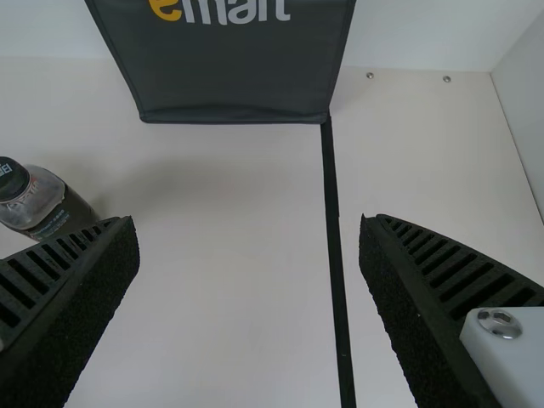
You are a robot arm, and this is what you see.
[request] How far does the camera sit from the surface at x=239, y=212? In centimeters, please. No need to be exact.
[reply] 47 centimeters
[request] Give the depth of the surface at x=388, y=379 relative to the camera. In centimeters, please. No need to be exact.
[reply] 39 centimeters
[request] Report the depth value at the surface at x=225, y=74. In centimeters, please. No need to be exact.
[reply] 44 centimeters
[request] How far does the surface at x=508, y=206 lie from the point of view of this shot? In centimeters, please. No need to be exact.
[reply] 49 centimeters
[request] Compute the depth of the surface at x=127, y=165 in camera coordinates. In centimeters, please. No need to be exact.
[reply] 49 centimeters
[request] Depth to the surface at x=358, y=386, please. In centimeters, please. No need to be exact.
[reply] 38 centimeters
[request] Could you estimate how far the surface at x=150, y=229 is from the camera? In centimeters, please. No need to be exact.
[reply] 45 centimeters
